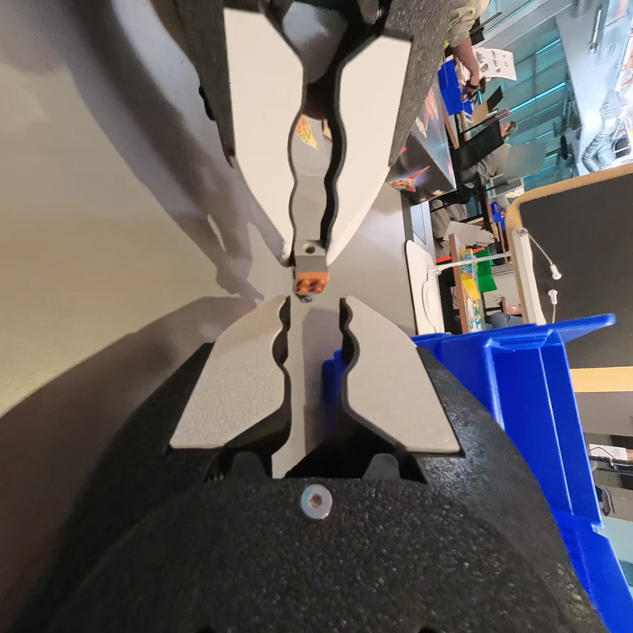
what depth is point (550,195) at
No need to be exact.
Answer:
44 cm
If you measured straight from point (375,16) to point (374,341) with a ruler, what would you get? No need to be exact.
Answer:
11 cm
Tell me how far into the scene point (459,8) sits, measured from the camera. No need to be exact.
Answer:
165 cm
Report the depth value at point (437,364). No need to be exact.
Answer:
9 cm
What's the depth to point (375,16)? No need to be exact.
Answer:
9 cm
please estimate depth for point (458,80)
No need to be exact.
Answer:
212 cm
